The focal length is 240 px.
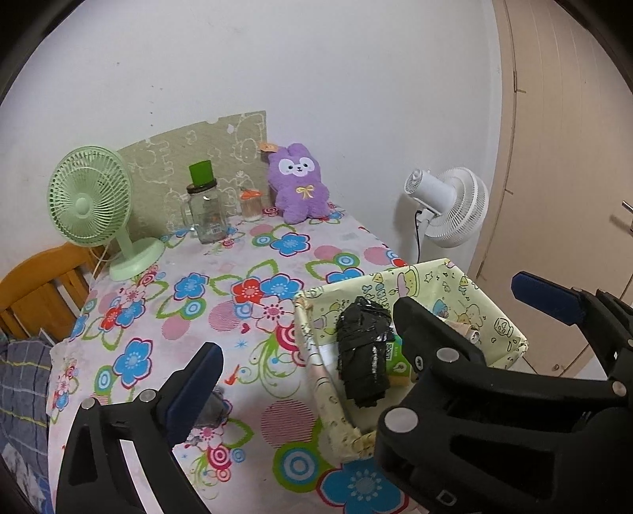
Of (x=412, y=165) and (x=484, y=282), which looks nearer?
(x=412, y=165)

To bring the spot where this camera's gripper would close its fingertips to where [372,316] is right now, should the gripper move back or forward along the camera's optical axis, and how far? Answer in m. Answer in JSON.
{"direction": "forward", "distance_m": 0.092}

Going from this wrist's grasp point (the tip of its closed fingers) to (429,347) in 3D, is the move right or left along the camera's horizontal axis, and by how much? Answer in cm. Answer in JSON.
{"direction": "right", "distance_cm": 3.7}

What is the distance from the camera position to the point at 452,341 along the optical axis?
67 mm

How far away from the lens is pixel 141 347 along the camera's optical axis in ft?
0.961

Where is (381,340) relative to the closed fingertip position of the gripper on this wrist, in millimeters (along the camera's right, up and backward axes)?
(53, -19, -64)

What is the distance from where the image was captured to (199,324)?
33.3cm

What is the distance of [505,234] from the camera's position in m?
0.920

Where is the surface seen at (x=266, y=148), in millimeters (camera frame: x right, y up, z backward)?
(-138, 332, -561)

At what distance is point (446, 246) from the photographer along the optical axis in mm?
728

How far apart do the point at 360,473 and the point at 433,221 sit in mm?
748

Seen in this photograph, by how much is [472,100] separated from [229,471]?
1.273m

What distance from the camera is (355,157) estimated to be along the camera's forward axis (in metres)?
0.685

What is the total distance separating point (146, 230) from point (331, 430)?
0.696m

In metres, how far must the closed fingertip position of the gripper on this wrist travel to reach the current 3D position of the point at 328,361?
0.151

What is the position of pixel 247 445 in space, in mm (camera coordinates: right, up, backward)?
(-74, -174, -199)

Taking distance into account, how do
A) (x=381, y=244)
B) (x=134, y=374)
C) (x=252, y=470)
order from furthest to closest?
(x=381, y=244) > (x=134, y=374) > (x=252, y=470)

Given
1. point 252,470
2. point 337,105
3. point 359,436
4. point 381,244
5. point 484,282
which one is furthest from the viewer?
point 484,282

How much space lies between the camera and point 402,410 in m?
0.046

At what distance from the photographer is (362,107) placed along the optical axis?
0.593 meters

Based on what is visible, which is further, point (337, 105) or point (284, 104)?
point (337, 105)

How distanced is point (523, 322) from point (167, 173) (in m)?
1.554

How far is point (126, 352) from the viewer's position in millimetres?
283

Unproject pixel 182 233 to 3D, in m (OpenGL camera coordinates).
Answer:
(-0.370, 0.116, -0.583)

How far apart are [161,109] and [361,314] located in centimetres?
65.1

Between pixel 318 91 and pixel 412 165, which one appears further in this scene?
pixel 412 165

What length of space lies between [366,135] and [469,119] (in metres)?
0.536
